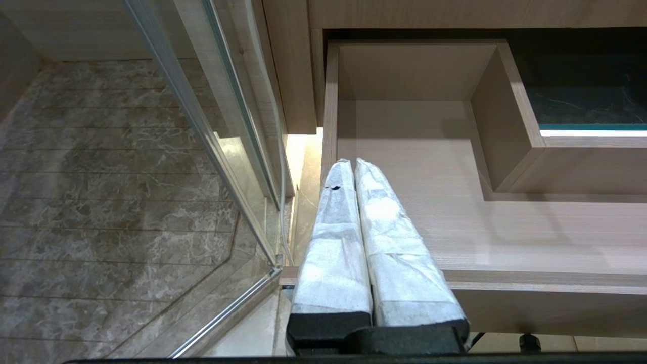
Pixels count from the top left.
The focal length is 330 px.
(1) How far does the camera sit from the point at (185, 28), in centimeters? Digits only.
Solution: 29.0
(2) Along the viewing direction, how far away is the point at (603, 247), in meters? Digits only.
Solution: 0.453
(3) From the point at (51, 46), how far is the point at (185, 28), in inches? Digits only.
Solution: 41.2
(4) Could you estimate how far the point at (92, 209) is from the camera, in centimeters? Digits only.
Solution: 75.3
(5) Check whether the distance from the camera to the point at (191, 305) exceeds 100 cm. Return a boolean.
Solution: false
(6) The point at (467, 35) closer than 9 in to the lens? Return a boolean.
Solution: false
